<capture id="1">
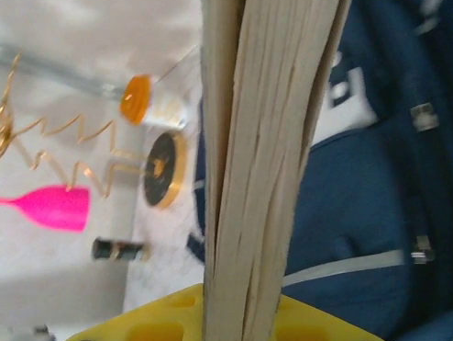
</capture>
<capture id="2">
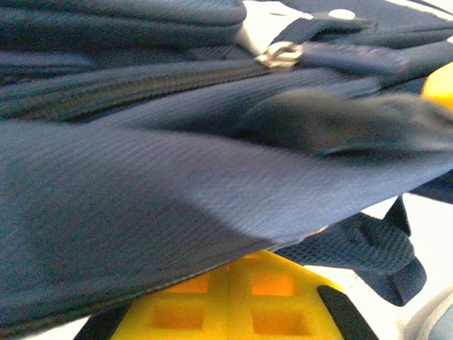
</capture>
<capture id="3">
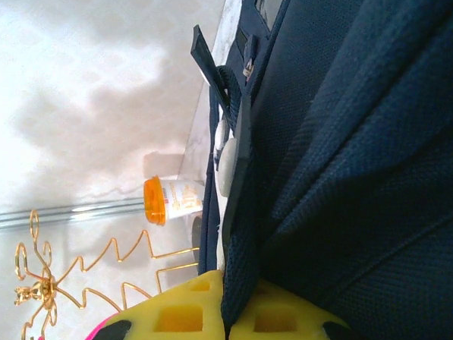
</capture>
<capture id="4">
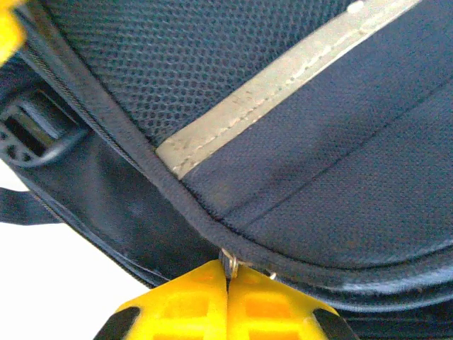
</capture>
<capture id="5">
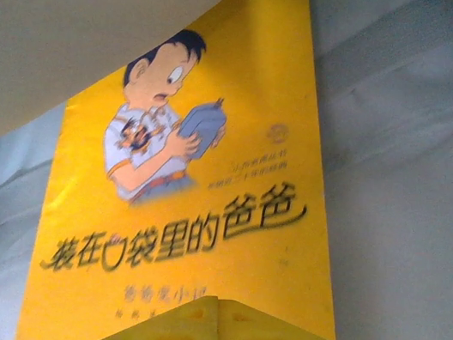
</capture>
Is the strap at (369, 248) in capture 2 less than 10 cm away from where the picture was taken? No
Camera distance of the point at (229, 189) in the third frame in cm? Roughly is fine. Roughly 7 cm
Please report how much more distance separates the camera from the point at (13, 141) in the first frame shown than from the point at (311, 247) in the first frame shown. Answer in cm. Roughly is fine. Roughly 50 cm
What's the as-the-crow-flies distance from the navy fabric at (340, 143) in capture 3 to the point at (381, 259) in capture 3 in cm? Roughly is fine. Roughly 3 cm
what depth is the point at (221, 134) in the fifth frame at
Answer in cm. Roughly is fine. Roughly 13 cm
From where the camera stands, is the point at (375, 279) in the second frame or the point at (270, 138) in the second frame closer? The point at (270, 138) in the second frame
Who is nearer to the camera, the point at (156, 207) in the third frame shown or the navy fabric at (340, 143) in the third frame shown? The navy fabric at (340, 143) in the third frame shown
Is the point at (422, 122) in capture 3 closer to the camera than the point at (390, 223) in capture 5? Yes
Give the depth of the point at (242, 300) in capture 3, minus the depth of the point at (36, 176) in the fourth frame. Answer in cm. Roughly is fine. -6 cm
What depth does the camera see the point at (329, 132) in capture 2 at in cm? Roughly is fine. Roughly 6 cm
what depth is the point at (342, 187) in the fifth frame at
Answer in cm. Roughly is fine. Roughly 12 cm
